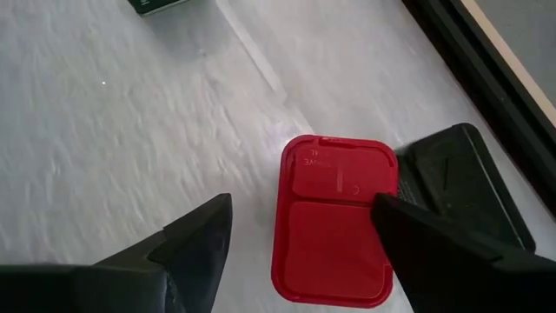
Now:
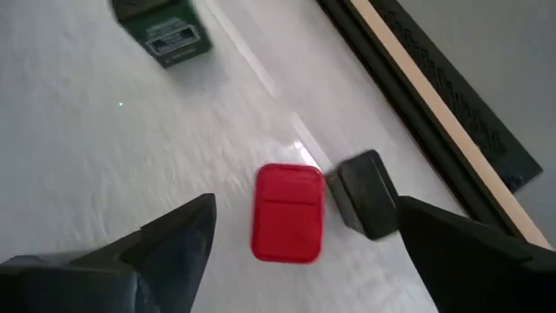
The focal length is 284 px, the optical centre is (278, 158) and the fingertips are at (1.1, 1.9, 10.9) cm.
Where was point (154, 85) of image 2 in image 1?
[122, 34]
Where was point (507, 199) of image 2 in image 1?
out of view
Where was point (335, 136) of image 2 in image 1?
[374, 114]
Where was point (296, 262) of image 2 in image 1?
[350, 304]
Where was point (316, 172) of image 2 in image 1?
[384, 151]
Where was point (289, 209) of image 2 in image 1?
[336, 215]
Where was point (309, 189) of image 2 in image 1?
[372, 180]
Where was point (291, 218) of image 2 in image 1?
[339, 230]
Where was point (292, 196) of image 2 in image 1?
[340, 191]
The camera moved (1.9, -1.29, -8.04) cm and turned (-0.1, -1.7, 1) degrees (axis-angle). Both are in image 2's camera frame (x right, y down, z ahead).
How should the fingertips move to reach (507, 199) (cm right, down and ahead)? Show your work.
Match in image 1: out of view, so can't triangulate
Depth ~ 24.8 cm
Right of the camera ~ 20.4 cm
Down from the camera ~ 3.6 cm
Offset = (right, down, depth) - fingertips = (20.4, 3.6, 24.8) - (1.1, 1.9, 10.9) = (19.3, 1.7, 13.9) cm
Between the fingers? no
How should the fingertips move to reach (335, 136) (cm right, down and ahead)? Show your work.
Match in image 1: (374, 114)
Lens distortion: small
Corrected for the turn = (374, 114) rotated by (0.1, 1.7, -1) degrees = (383, 111)
Disparity in x = 383 - 335 = 48 px
Pixels from centre = 383 - 278 = 105 px
Depth = (focal length * move right - pixels from centre * move ahead) / disparity = (284 * 1.9 - 105 * (-8.04)) / 48 = (539.6 - (-844.2)) / 48 = 1383.8 / 48 = 28.8 cm
Right of the camera = (x - centre x) * depth / focal length = (335 - 278) * 28.8 / 284 = 5.8 cm
Down from the camera = (y - centre y) * depth / focal length = (136 - 158) * 28.8 / 284 = -2.2 cm
Offset = (right, down, depth) - fingertips = (5.8, -2.2, 28.8) - (1.1, 1.9, 10.9) = (4.7, -4.1, 17.9) cm
Between the fingers? no
